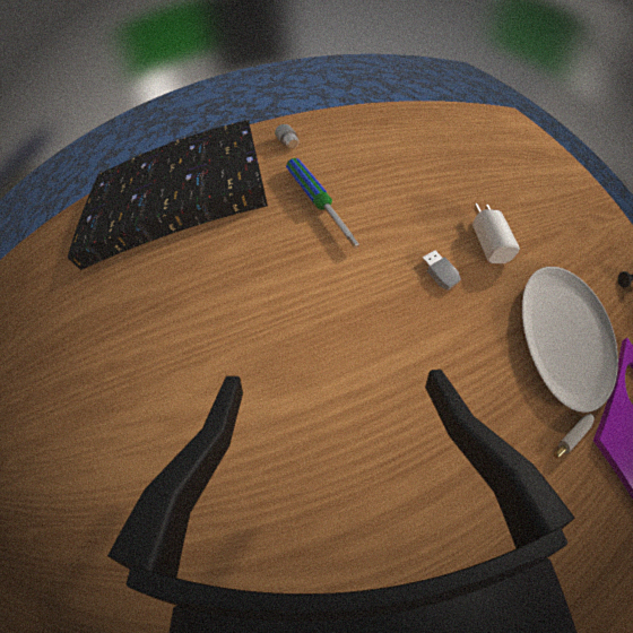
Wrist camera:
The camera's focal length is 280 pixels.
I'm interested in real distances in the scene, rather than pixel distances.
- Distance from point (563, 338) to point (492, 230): 109 mm
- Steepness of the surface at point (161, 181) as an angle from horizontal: 0°
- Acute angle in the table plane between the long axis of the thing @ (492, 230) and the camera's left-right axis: 87°
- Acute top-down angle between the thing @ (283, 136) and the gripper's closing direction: 68°
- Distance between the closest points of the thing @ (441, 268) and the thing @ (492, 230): 35 mm
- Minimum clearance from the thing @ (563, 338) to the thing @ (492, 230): 22 mm
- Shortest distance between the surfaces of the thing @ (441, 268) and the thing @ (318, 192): 48 mm
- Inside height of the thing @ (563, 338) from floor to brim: 8 mm
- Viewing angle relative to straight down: 25°
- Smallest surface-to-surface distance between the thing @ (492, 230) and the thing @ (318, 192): 105 mm
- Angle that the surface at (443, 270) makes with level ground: 1°
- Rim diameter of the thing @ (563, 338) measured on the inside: 126 mm
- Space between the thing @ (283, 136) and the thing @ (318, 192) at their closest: 31 mm
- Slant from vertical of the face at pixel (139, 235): 0°
